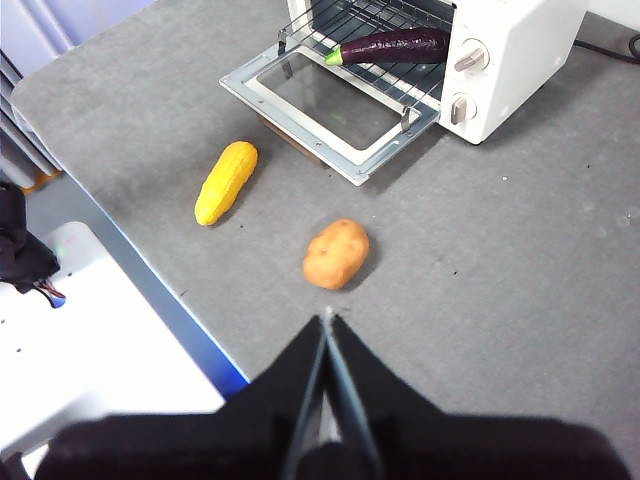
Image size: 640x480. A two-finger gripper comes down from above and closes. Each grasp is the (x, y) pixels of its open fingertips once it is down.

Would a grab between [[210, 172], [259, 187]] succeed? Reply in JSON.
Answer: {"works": true}

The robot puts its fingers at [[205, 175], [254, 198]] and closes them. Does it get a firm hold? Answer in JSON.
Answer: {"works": true}

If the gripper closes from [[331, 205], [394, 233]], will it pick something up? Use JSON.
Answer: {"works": false, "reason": "misses"}

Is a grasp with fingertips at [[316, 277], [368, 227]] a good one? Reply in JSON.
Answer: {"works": false, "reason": "finger_hits_object"}

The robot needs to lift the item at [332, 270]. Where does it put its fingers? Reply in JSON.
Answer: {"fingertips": [[301, 257], [375, 259]]}

